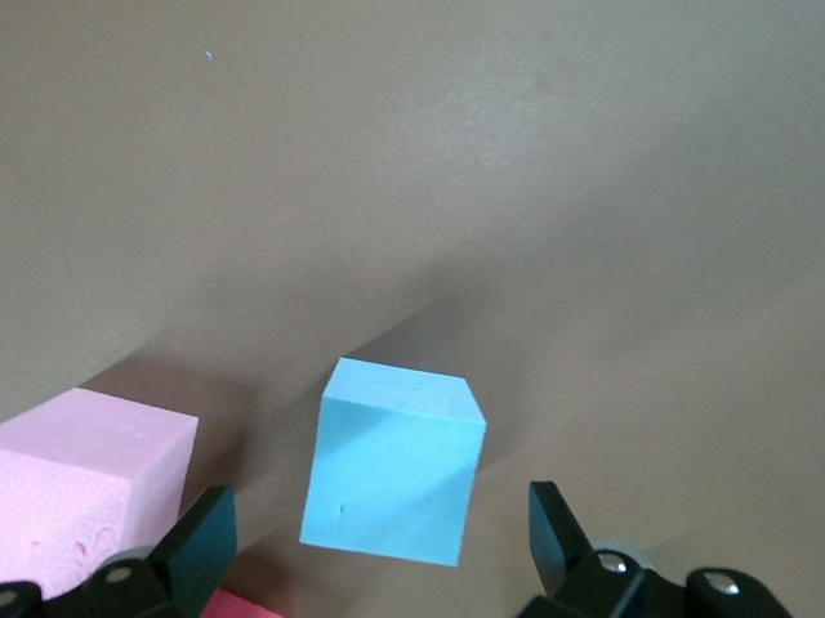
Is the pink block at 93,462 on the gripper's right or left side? From what I can see, left.
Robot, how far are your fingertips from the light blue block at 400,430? My estimate: 2.1 cm.
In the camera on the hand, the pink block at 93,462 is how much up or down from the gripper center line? Should be 0.1 cm up.
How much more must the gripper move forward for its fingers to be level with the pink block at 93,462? The pink block at 93,462: 2.1 cm.
